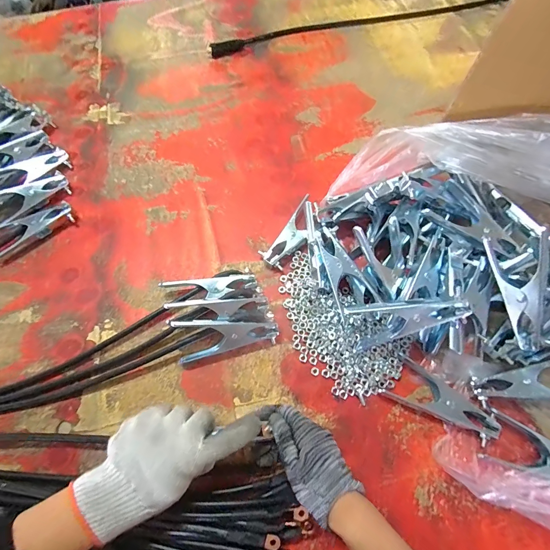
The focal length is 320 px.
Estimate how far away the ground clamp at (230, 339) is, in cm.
43.0
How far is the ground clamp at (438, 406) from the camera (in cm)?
38.7
